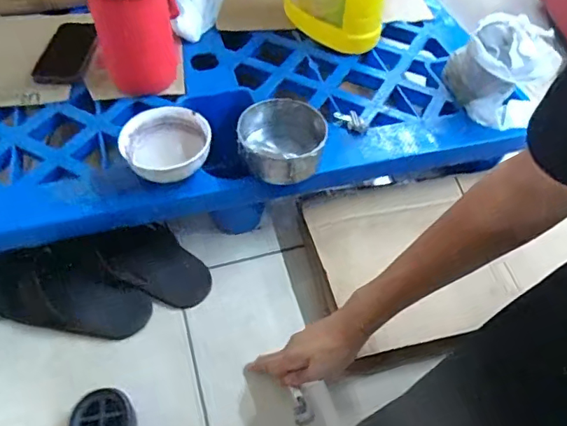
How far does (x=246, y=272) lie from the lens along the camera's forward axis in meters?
0.758

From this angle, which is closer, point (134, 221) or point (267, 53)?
point (134, 221)

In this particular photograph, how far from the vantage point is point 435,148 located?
0.727 meters

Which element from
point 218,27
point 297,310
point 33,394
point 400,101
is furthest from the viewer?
point 218,27

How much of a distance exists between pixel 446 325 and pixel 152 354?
0.405m

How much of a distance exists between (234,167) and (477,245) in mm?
409

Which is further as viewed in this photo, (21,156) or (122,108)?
(122,108)

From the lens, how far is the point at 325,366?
55.3 cm

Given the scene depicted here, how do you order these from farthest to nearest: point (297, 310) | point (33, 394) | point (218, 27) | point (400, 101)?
1. point (218, 27)
2. point (400, 101)
3. point (297, 310)
4. point (33, 394)

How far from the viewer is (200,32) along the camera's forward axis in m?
0.884

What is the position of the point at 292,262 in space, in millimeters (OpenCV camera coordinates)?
(14, 77, 777)

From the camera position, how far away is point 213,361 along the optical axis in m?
0.678

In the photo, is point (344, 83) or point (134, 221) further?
point (344, 83)

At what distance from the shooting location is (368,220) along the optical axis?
0.748m

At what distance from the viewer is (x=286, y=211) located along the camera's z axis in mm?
809

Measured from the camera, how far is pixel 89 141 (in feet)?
2.347

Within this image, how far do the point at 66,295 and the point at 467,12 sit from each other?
60.01 inches

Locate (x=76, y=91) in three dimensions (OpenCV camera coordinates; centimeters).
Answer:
(-32.4, -19.0, 78.0)

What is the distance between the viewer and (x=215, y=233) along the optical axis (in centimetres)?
78.1

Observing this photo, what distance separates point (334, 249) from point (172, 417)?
309 millimetres

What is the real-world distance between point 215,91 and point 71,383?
47.1 cm

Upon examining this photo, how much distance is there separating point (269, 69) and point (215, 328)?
433 millimetres

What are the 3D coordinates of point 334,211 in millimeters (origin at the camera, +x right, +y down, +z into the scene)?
(79, -3, 764)
